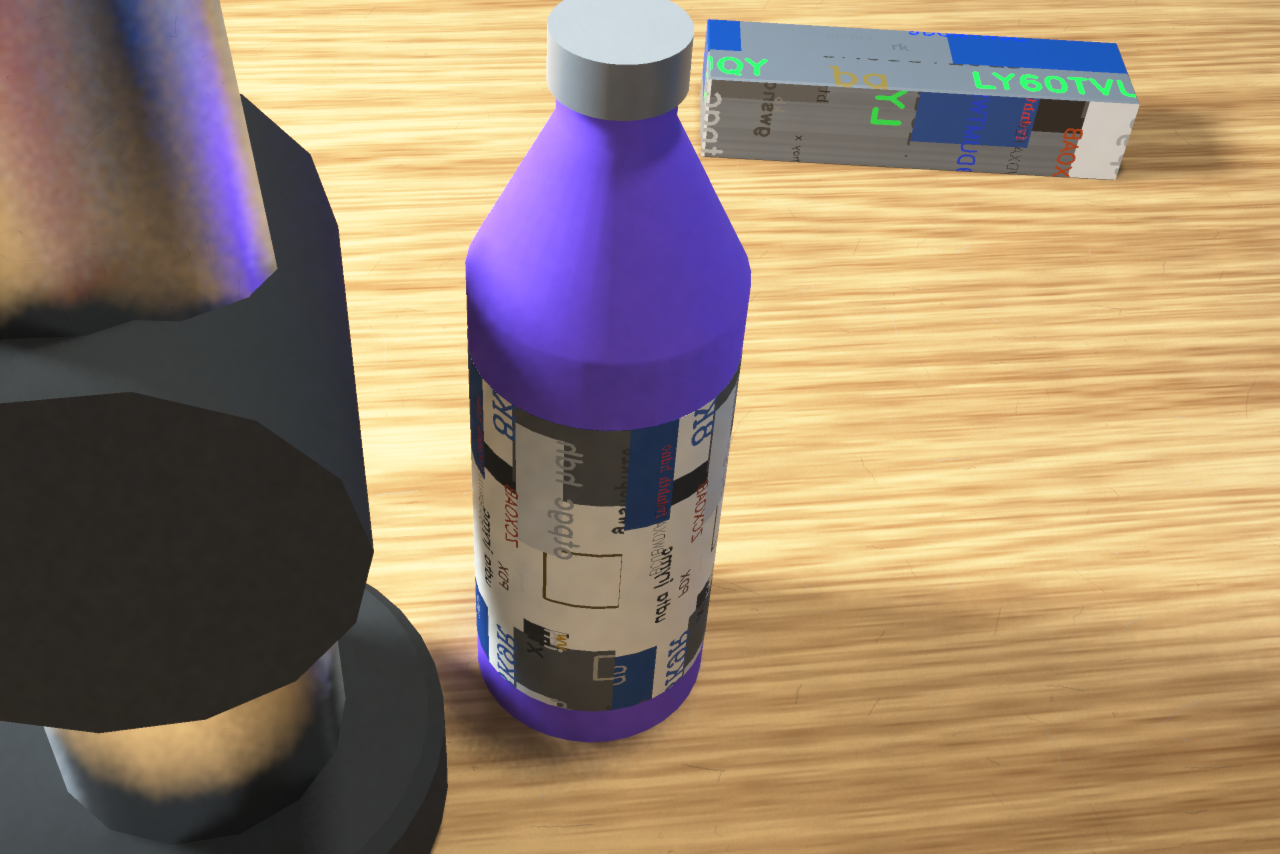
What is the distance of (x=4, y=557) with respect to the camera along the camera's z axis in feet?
0.884

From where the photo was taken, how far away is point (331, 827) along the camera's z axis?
0.374 meters

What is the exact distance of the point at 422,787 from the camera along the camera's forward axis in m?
0.386

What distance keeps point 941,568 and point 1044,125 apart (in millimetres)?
229

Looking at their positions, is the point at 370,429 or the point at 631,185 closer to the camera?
the point at 631,185

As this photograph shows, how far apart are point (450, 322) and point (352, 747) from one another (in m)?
0.208

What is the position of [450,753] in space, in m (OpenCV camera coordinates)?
(-0.053, 0.091, 0.431)

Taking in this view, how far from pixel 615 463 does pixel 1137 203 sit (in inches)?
14.33

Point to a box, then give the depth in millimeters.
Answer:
[914, 100], 622 millimeters

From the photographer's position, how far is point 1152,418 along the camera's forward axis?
545 mm

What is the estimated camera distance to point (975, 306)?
22.98 inches

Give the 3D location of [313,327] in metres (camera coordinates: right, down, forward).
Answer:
(-0.063, -0.019, 0.296)

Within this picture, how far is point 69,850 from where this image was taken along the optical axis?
366 millimetres

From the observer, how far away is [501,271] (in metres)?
0.340

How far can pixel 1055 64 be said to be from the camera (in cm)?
63.8

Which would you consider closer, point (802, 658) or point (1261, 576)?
point (802, 658)

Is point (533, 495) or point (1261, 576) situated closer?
point (533, 495)

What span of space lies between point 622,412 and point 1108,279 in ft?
1.046
